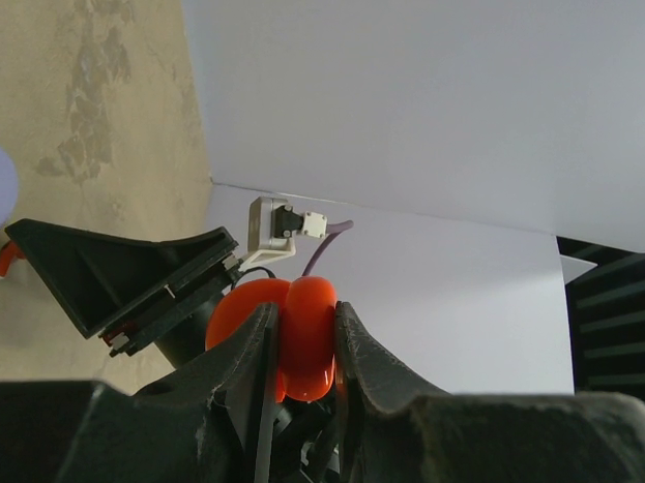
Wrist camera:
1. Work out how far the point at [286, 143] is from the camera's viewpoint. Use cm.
81.2 cm, roughly.
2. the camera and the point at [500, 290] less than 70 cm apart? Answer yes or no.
no
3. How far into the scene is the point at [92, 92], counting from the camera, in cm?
I'd say 32.9 cm.
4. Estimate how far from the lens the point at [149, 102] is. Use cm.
The depth is 46.1 cm.
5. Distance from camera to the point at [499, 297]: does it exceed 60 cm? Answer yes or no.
yes
